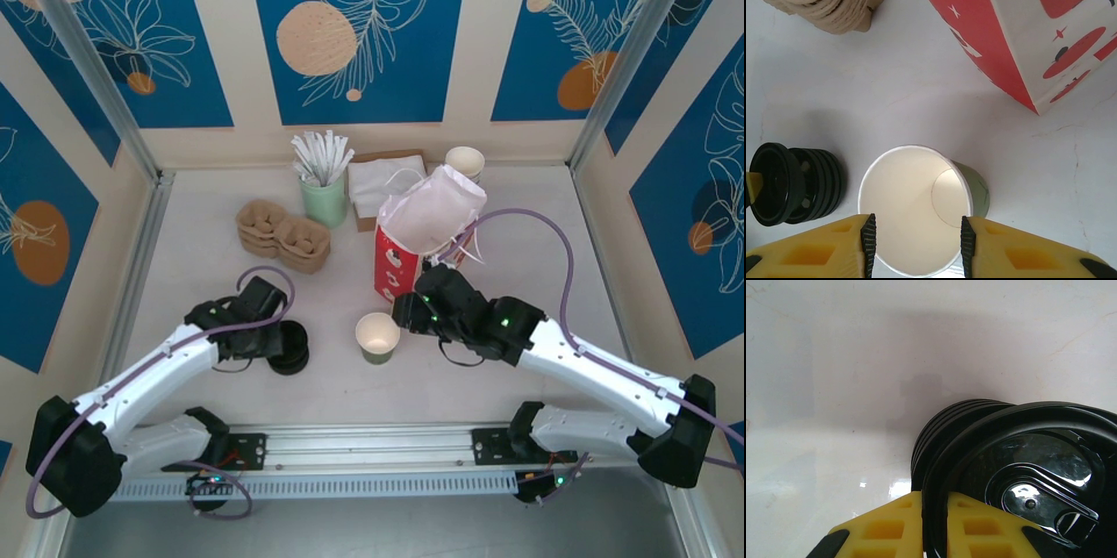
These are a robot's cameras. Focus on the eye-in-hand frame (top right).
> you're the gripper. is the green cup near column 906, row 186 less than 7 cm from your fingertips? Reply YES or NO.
NO.
